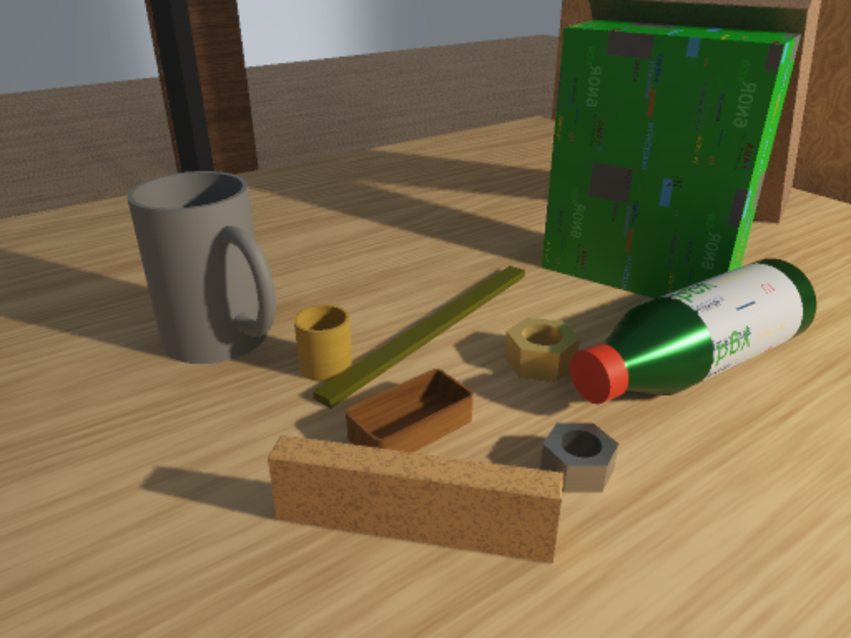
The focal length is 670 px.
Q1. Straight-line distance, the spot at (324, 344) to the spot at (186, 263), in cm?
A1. 9.1

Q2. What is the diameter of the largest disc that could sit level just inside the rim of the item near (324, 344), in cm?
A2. 2.9

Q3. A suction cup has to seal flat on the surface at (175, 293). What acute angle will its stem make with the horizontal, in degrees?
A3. 0

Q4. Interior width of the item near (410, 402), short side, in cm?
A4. 3.0

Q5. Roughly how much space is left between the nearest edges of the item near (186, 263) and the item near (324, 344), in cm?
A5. 1.1

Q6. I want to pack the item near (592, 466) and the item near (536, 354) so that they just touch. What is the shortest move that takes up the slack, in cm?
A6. 5.9

